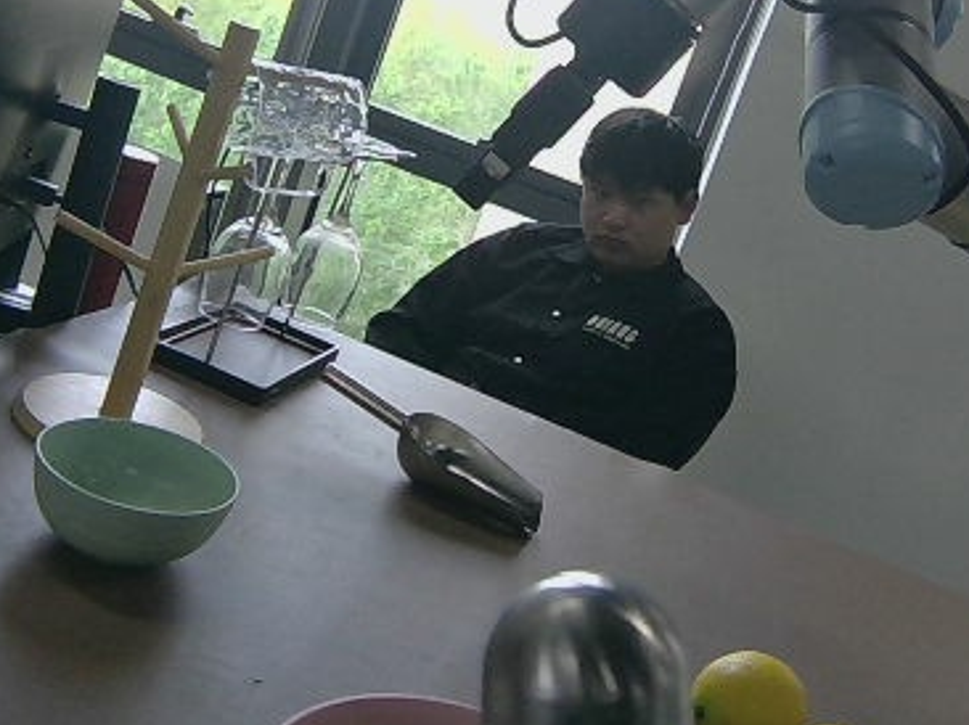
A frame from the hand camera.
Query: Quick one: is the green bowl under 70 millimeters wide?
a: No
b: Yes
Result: a
